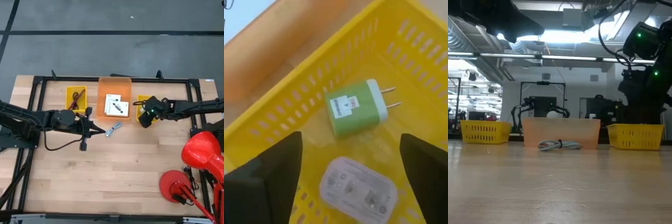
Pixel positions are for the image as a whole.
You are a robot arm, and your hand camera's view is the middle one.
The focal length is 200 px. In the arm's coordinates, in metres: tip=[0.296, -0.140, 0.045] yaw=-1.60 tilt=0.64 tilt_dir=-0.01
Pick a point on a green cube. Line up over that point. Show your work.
Green cube: at (355, 107)
Spot straight below the gripper: (352, 154)
Gap right in the picture ≈ 0.002 m
Gap up in the picture ≈ 0.032 m
Picture right, in the arm's axes = (cos(yaw), sin(yaw)) = (cos(-1.60), sin(-1.60)) = (-0.029, -1.000)
Picture up, in the arm's axes = (-sin(yaw), cos(yaw)) = (1.000, -0.029)
Move = gap right * picture right + gap up * picture up = 0.002 * (-0.029, -1.000) + 0.032 * (1.000, -0.029) = (0.032, -0.003) m
Target = tip + move = (0.296, -0.140) + (0.032, -0.003) = (0.328, -0.143) m
Distance to move = sqrt(0.032^2 + (-0.003)^2) = 0.032 m
Lined up before the move (within 0.02 m)? 0.032 >= 0.02, so no
